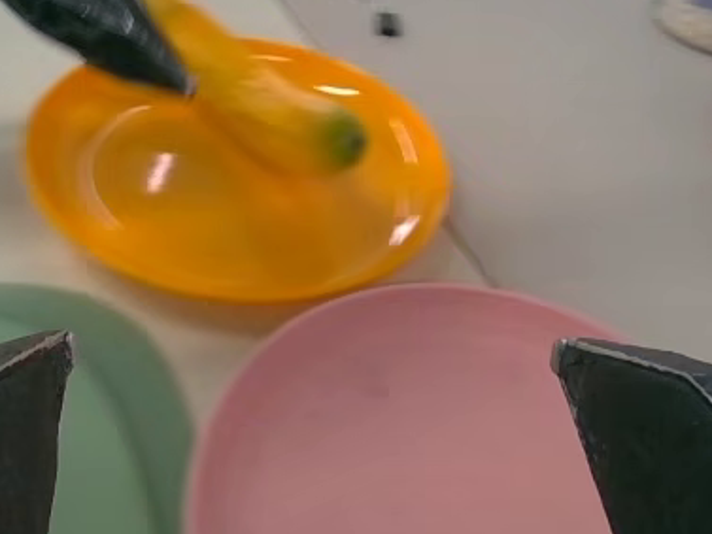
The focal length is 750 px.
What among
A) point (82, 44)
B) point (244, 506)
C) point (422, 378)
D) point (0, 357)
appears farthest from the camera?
point (422, 378)

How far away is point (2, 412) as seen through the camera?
0.232ft

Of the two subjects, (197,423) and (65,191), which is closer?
(197,423)

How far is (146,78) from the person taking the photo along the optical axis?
186 mm

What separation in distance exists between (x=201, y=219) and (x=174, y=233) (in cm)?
1.6

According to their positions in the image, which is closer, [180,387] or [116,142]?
[180,387]

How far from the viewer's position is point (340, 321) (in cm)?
28.5

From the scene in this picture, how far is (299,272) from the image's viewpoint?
313mm

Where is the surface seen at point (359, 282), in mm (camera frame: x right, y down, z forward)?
(1, 6, 307)

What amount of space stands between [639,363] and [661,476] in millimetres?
12

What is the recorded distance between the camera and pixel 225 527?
0.221m

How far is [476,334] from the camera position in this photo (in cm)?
30.4

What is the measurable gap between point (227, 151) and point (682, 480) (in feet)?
1.019

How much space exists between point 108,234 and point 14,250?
0.039 meters

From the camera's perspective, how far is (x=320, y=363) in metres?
0.275

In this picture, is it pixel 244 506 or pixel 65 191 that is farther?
pixel 65 191

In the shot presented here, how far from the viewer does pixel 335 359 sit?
0.915 feet

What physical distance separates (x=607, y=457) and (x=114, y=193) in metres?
0.274

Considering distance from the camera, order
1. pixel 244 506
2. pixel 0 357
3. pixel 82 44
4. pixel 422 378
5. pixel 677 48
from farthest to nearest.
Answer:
1. pixel 677 48
2. pixel 422 378
3. pixel 244 506
4. pixel 82 44
5. pixel 0 357

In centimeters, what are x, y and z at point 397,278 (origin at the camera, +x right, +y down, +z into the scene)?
(1.7, 0.5, 33.2)

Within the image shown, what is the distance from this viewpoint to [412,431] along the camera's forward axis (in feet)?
0.895

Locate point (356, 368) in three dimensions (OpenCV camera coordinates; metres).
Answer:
(0.000, 0.038, 0.281)
